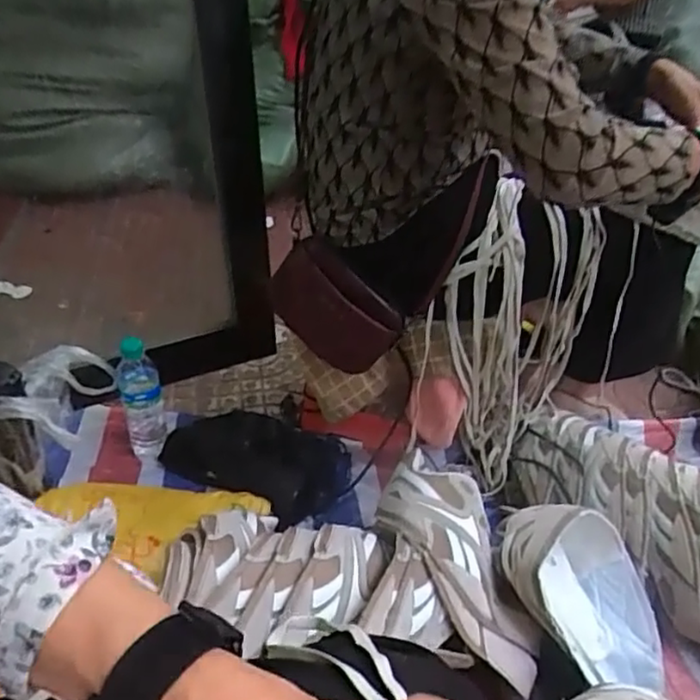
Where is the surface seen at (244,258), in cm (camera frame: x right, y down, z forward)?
(-27.5, -23.9, 167.9)

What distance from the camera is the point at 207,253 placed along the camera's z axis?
1.459 meters

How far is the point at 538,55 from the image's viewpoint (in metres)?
0.674

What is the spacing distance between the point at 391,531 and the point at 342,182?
45.2cm

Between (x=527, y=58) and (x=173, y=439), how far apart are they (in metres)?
0.757

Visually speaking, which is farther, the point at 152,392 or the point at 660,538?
the point at 152,392

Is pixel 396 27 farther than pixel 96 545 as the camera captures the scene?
Yes

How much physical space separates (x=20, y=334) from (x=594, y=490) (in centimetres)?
118.8

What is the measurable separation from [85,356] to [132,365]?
7.8 cm

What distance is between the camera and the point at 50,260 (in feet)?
5.305

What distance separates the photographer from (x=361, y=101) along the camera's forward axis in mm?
830

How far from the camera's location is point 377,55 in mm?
781

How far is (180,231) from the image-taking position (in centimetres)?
154.2

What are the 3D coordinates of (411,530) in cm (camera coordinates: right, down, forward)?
(7.1, 20.9, 74.7)

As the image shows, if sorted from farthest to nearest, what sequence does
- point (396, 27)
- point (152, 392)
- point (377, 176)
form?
point (152, 392) > point (377, 176) > point (396, 27)

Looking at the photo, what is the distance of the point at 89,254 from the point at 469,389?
1.084m

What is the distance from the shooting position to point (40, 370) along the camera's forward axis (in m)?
0.979

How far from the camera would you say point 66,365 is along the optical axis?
3.284ft

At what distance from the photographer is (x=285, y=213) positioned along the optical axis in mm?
2011

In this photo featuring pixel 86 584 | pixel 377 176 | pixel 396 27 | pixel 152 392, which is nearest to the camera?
pixel 86 584

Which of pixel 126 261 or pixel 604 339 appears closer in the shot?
pixel 604 339

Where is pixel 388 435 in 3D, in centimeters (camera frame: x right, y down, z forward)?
(6.1, 13.7, 103.0)

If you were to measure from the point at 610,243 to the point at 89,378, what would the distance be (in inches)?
32.85
